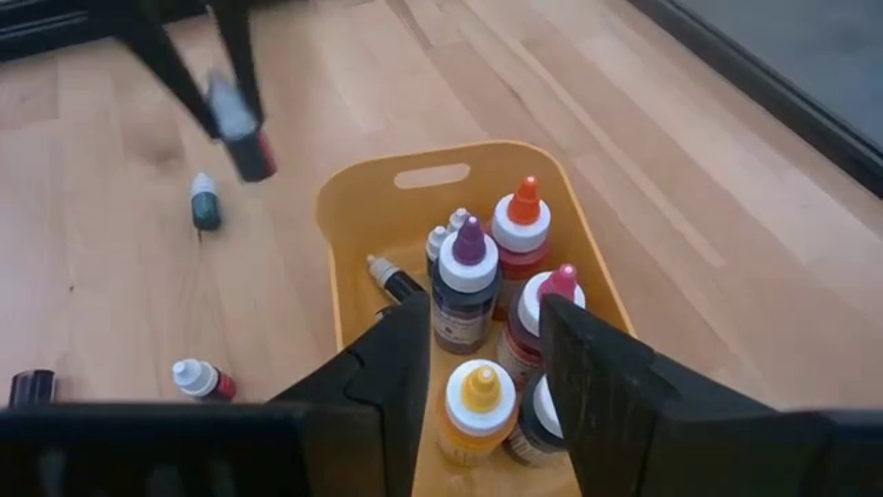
<question>For a loop over y counting up from 0 in top-left-origin pixel coordinates, which is reached first, the purple-capped bottle near 467,276 or the white cap near 476,423?
A. the purple-capped bottle
B. the white cap</question>
<answer>A</answer>
<question>If this photo were rotated 180 degrees, which would then sit nearer the bottom edge, the purple-capped bottle near 467,276 or the white cap near 476,423?
A. the white cap
B. the purple-capped bottle</question>
<answer>B</answer>
